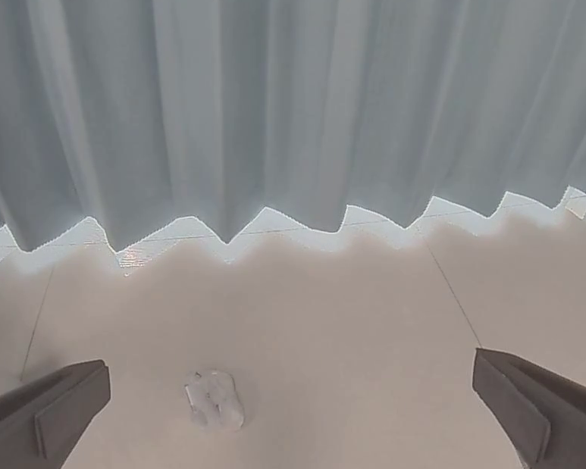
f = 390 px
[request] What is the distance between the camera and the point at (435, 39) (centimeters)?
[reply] Around 52.9 cm.
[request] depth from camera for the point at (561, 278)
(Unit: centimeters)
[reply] 70.2 cm.
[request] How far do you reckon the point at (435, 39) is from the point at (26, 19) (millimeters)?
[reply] Estimated: 637 mm.
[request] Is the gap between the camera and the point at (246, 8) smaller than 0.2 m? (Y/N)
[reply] N.
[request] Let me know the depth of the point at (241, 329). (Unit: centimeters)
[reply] 64.8 cm.
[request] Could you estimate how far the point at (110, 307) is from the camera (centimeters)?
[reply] Maybe 66.2 cm.
